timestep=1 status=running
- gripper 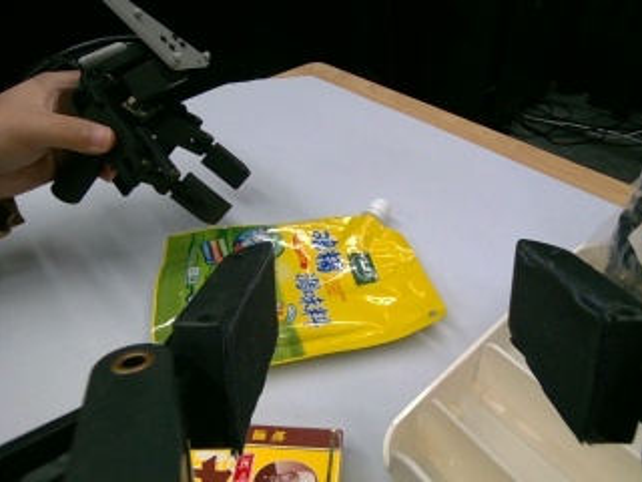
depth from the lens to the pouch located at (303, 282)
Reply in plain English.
It's roughly 342 mm from the lens.
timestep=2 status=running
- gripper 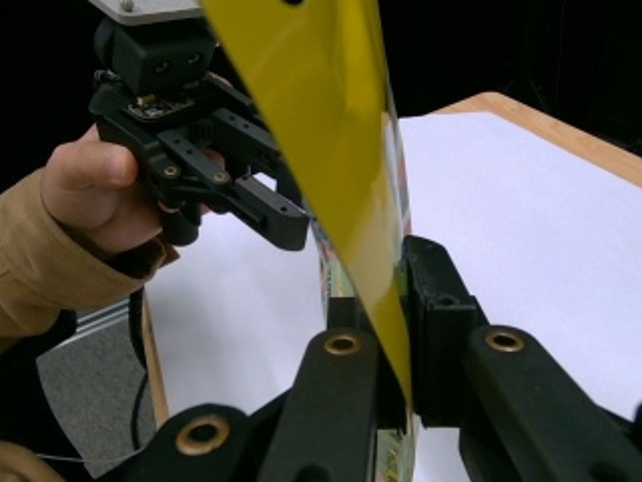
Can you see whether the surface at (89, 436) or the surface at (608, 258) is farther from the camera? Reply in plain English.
Probably the surface at (89, 436).
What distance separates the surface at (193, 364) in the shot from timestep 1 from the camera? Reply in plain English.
69 mm, roughly.
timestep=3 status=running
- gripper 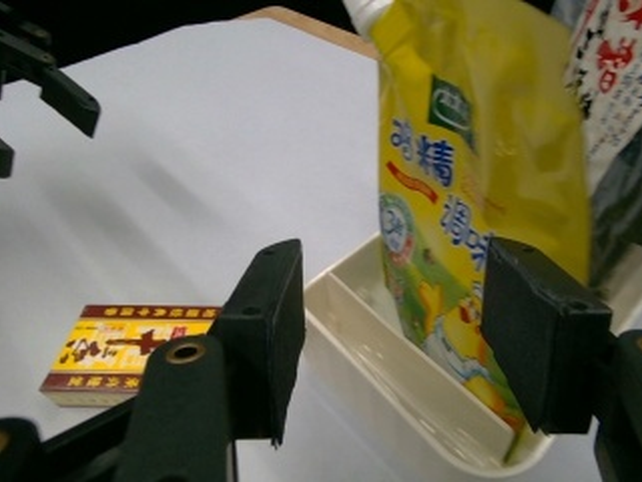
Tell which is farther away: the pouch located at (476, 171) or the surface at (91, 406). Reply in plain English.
I'd go with the surface at (91, 406).
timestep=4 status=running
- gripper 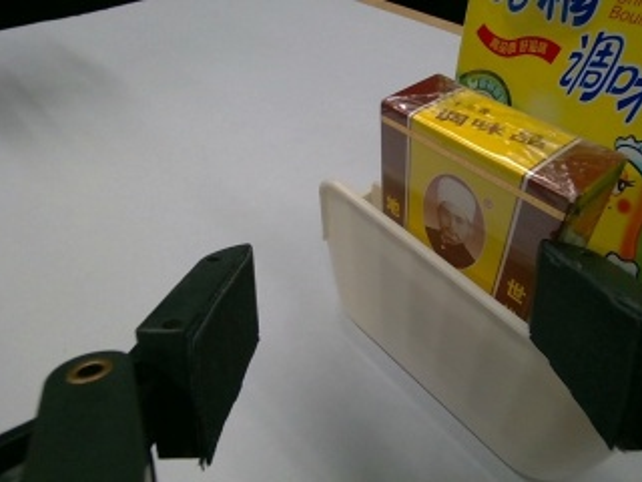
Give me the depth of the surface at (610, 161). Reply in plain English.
The surface at (610, 161) sits about 101 mm away.
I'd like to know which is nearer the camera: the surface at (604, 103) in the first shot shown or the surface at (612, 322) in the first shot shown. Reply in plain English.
Looks like the surface at (612, 322) in the first shot shown.
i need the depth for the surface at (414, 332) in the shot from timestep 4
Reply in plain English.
Roughly 166 mm from the viewpoint.
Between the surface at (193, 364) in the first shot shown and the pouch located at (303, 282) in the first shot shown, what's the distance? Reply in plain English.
The distance is about 273 mm.
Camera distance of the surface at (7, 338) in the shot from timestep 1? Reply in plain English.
342 mm or so.
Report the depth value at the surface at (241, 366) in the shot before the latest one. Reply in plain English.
Approximately 74 mm.
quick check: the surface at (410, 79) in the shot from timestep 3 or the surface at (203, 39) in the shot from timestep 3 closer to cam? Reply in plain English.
The surface at (410, 79) in the shot from timestep 3, it seems.
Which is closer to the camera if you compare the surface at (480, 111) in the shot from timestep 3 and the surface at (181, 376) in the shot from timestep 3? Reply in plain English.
It's the surface at (181, 376) in the shot from timestep 3.
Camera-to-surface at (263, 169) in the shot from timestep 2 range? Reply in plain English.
That's 248 mm.
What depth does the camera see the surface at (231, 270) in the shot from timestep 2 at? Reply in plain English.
463 mm.
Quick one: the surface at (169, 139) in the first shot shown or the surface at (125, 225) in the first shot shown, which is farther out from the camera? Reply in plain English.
Probably the surface at (125, 225) in the first shot shown.
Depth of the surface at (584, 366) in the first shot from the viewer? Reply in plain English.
The camera is 68 mm from the surface at (584, 366) in the first shot.
